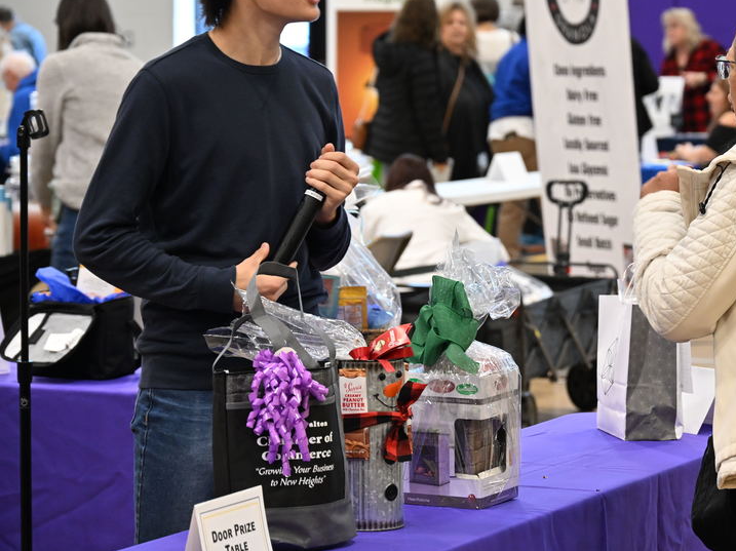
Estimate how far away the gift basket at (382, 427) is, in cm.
544.3
